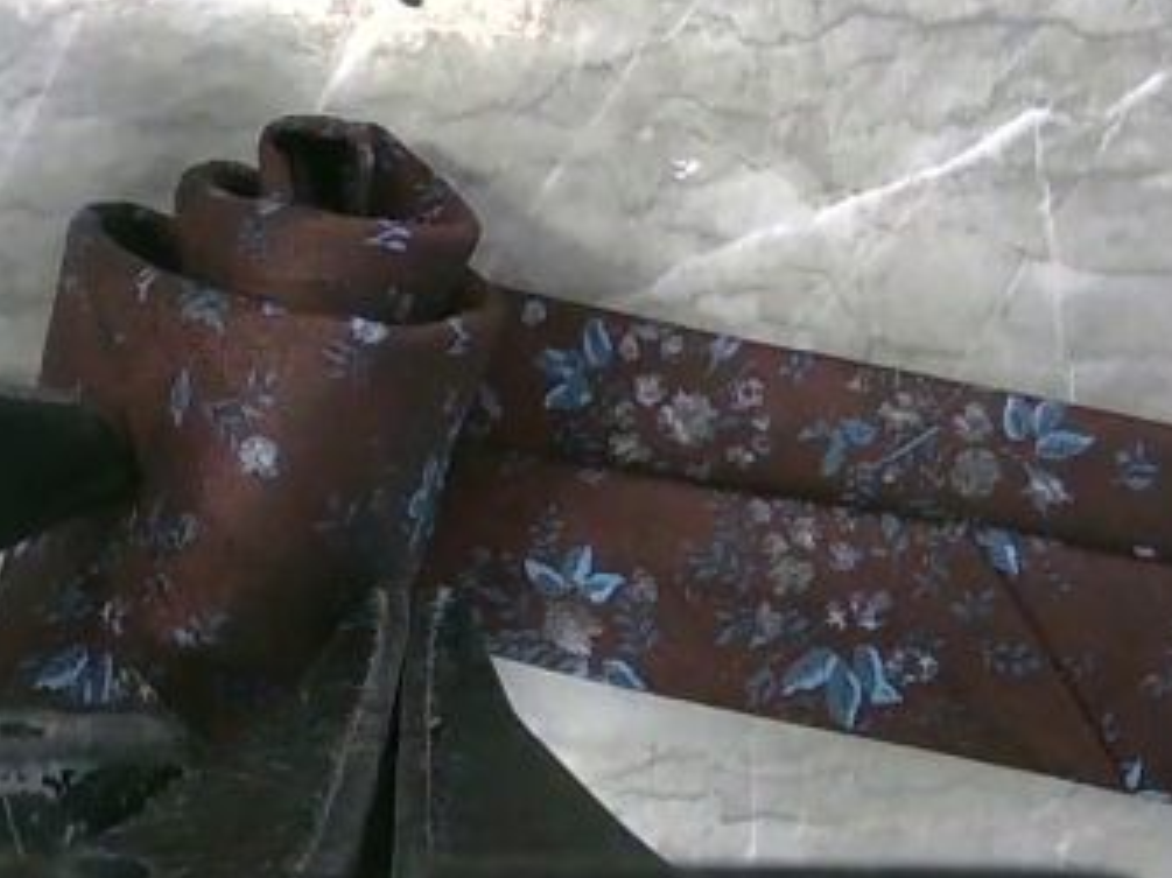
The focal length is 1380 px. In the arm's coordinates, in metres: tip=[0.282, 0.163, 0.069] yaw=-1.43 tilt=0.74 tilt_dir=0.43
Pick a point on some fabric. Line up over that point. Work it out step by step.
Fabric: at (1100, 599)
Going straight down, the gripper lands at: (511, 528)
Offset right in the image: about 0.078 m
Offset up in the image: about -0.005 m
Image right, in the arm's axes = (cos(yaw), sin(yaw)) = (cos(-1.43), sin(-1.43)) = (0.140, -0.990)
Image up, in the arm's axes = (-sin(yaw), cos(yaw)) = (0.990, 0.140)
Move = offset right * image right + offset up * image up = 0.078 * (0.140, -0.990) + (-0.005) * (0.990, 0.140) = (0.006, -0.078) m
New position = tip + move = (0.282, 0.163) + (0.006, -0.078) = (0.288, 0.085) m
Distance to move = sqrt(0.006^2 + (-0.078)^2) = 0.078 m
Lined up before the move (within 0.02 m)? 0.078 >= 0.02, so no
